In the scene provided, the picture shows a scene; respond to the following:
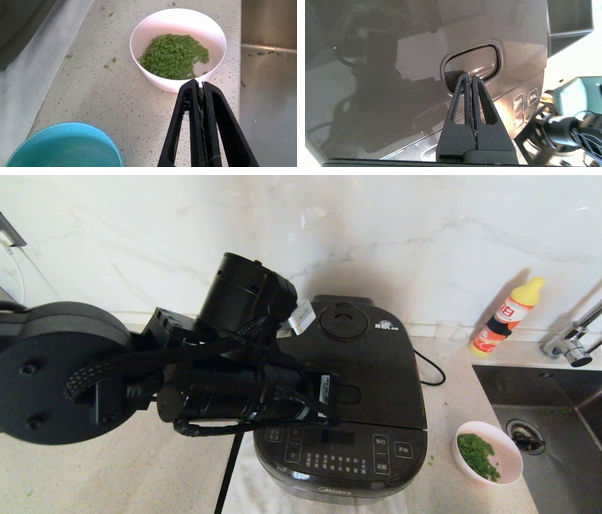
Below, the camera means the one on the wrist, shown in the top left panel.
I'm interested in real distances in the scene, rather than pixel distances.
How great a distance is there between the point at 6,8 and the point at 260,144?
39.1cm

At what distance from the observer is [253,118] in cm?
43.9

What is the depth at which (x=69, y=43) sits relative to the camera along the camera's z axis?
37.6 centimetres

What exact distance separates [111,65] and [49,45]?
9.1 centimetres

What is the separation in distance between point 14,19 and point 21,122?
12.1 centimetres

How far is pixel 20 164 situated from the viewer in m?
0.263

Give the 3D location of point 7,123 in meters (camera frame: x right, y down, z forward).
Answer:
(-0.163, 0.048, 0.318)

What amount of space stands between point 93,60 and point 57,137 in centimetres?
11.9

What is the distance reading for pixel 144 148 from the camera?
28.5 cm

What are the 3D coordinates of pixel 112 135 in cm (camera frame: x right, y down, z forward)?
(-4.0, 5.9, 29.6)

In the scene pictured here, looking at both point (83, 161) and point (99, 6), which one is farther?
point (99, 6)

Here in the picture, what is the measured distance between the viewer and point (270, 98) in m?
0.457

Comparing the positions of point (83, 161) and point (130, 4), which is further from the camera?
point (130, 4)

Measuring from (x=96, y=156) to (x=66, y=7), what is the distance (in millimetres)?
236

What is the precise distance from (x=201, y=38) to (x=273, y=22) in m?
0.222

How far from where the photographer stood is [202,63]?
1.094 ft

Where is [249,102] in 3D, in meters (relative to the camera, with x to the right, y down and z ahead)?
(0.186, 0.034, 0.457)

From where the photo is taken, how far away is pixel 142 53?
0.335 metres

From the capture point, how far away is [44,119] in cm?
31.9

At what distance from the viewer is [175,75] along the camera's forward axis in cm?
32.6
